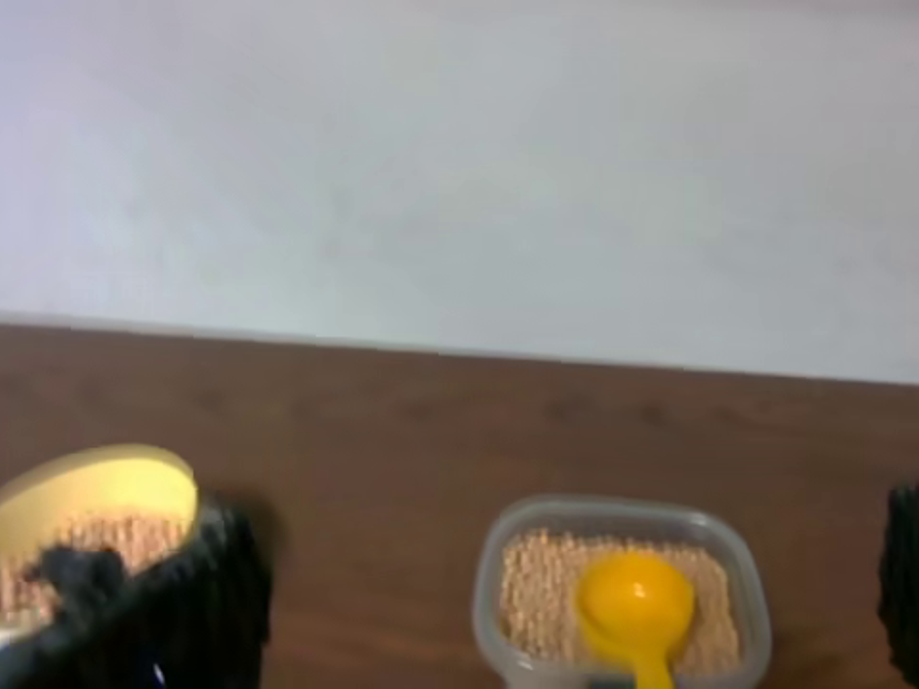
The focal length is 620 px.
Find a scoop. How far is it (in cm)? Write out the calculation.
Position in the image: (638, 603)
Edge pixels: (575, 601), (688, 631)
Size in the image = sqrt((688 - 575)**2 + (631 - 601)**2) = 117 px
Actual size ~ 6.3 cm
Distance from the camera = focal length * actual size / size in the image = 620 * 6.3 / 117 = 33.4 cm
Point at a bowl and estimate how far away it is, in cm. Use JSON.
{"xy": [25, 500], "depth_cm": 36.0}
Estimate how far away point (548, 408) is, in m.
0.592
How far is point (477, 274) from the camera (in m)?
0.617
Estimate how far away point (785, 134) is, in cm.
54.0
